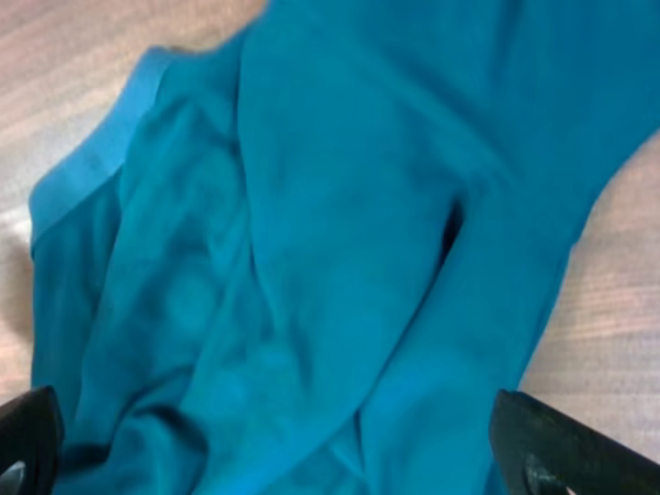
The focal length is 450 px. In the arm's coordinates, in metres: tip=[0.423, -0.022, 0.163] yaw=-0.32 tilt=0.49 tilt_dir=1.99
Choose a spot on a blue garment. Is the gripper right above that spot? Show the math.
Blue garment: at (310, 217)
Spot straight below the gripper: (389, 287)
Gap right in the picture: about -0.046 m
Gap up in the picture: about 0.040 m
Picture right, in the arm's axes = (cos(yaw), sin(yaw)) = (cos(-0.32), sin(-0.32)) = (0.949, -0.315)
Picture up, in the arm's axes = (-sin(yaw), cos(yaw)) = (0.315, 0.949)
Move = gap right * picture right + gap up * picture up = -0.046 * (0.949, -0.315) + 0.040 * (0.315, 0.949) = (-0.031, 0.052) m
New position = tip + move = (0.423, -0.022) + (-0.031, 0.052) = (0.392, 0.030) m
Distance to move = sqrt((-0.031)^2 + 0.052^2) = 0.061 m
Lined up (within 0.02 m)? 0.061 >= 0.02, so no
